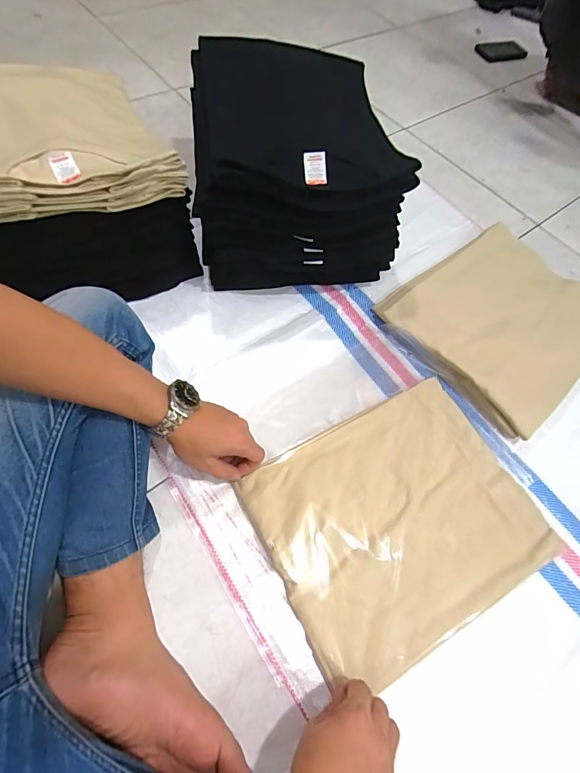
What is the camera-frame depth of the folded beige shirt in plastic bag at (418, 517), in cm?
49.7
